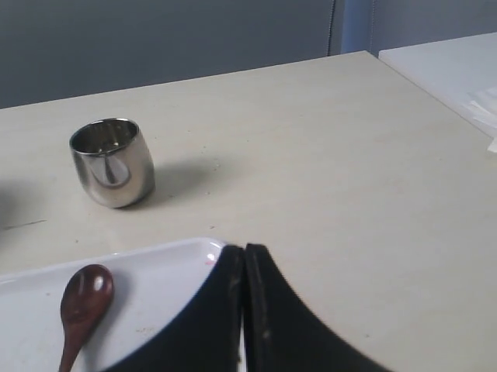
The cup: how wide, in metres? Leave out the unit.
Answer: 0.070
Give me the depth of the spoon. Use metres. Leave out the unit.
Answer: 0.294
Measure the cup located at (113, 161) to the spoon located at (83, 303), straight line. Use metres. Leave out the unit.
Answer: 0.127
